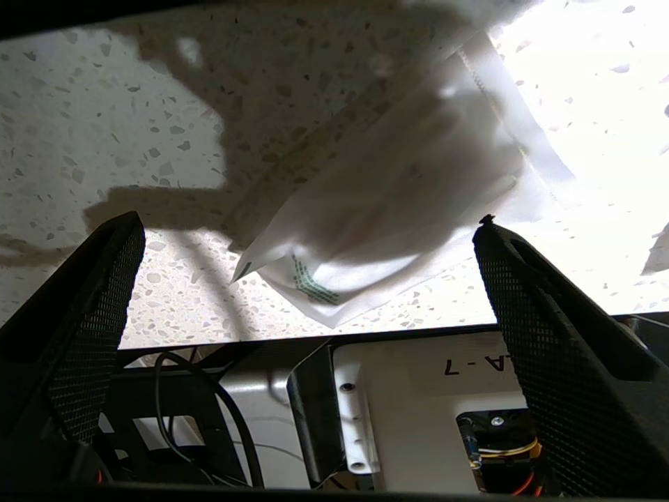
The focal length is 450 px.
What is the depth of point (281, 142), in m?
0.13
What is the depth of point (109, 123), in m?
0.12
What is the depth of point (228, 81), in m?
0.11
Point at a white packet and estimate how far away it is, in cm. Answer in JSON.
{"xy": [454, 161], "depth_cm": 13.0}
